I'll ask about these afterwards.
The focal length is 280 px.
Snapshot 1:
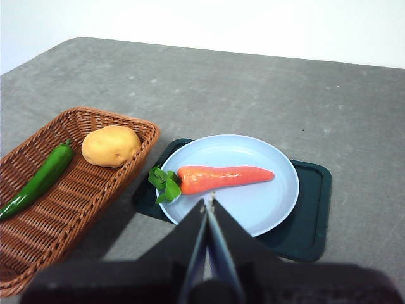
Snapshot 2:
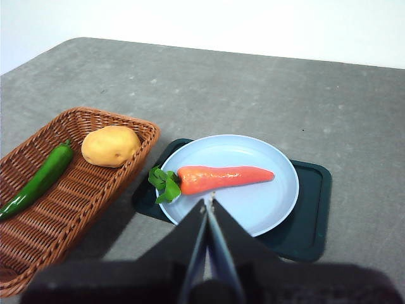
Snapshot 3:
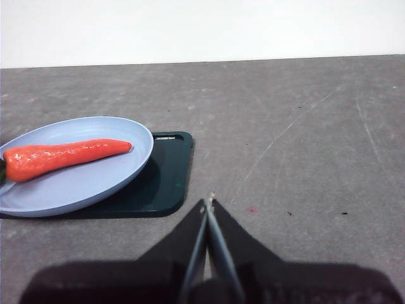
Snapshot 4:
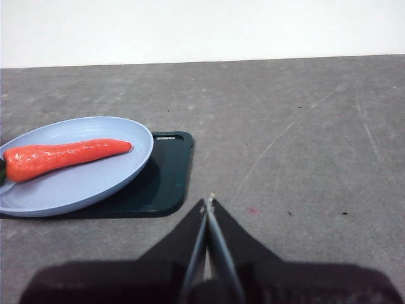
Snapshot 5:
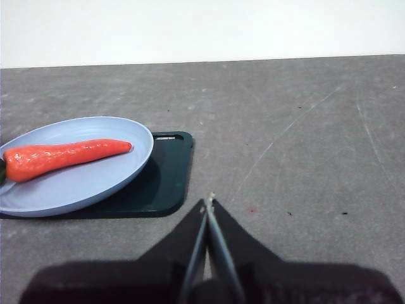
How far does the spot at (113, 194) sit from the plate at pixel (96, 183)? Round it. 3 cm
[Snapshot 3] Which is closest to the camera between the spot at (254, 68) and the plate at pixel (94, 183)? The plate at pixel (94, 183)
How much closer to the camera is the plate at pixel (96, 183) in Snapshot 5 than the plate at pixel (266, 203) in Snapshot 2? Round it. 6 cm
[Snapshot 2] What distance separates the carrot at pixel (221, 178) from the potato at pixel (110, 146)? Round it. 17 cm
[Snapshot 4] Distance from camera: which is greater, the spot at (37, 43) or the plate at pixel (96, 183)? The spot at (37, 43)
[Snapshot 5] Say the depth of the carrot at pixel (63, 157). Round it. 34 cm
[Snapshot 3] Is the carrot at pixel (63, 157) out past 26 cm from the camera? Yes
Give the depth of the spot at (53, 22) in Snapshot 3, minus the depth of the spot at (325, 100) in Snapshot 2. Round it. 13 cm
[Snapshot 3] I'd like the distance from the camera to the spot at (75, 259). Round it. 26 cm
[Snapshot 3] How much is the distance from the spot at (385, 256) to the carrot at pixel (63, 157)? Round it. 34 cm
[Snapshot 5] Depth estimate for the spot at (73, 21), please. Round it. 70 cm
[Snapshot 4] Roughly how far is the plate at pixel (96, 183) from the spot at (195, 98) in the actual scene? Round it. 28 cm
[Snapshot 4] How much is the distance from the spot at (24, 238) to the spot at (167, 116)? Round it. 27 cm
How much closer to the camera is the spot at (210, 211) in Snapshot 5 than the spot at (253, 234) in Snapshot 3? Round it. 15 cm
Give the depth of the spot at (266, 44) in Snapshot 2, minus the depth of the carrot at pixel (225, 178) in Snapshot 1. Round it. 33 cm
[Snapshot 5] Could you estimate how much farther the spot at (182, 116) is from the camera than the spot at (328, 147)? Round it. 10 cm
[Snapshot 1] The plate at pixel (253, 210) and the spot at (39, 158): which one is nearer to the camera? The plate at pixel (253, 210)
